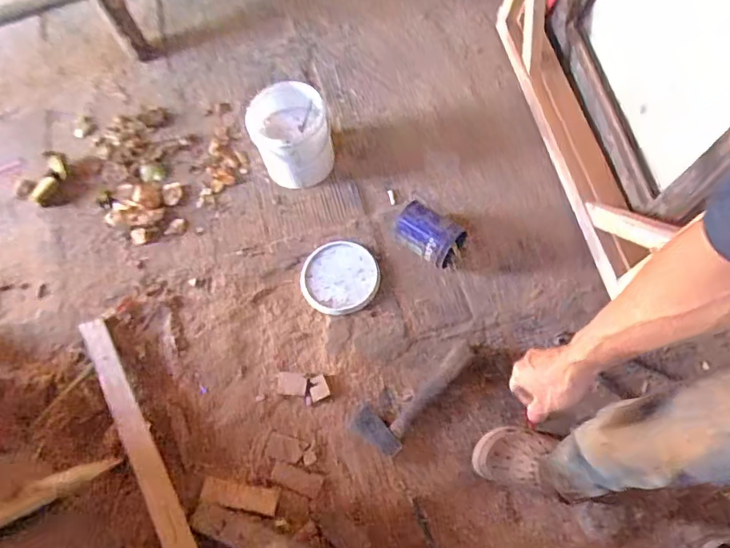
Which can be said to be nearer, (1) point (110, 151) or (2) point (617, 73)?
(2) point (617, 73)

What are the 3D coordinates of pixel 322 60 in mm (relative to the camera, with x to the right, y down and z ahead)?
(-117, -595, 1480)

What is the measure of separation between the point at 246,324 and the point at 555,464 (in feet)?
2.372

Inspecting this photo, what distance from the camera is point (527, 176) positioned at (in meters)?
1.309

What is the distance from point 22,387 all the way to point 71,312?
191 millimetres

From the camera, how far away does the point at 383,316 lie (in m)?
1.213

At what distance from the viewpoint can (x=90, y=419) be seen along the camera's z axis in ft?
3.694

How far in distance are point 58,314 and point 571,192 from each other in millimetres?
1216

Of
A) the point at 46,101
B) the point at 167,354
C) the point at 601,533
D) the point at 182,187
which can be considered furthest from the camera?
the point at 46,101

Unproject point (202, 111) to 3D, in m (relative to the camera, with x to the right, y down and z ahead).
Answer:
(-0.452, -0.450, 1.474)

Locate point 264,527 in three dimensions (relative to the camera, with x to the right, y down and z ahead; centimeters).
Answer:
(-19.9, 50.1, 105.0)

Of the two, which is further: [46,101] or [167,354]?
[46,101]

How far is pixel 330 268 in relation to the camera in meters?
1.242

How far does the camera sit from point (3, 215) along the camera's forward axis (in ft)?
4.372

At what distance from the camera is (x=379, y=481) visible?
3.626ft

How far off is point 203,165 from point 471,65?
760 millimetres

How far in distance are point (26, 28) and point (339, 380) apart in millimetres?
1286

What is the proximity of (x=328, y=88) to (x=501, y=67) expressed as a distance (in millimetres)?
476

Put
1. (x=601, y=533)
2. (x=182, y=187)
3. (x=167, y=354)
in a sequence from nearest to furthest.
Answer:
(x=601, y=533)
(x=167, y=354)
(x=182, y=187)

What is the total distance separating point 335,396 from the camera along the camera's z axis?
3.825 ft

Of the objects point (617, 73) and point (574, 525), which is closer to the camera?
point (574, 525)

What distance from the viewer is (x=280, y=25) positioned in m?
1.470

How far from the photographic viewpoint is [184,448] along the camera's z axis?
1.127 m
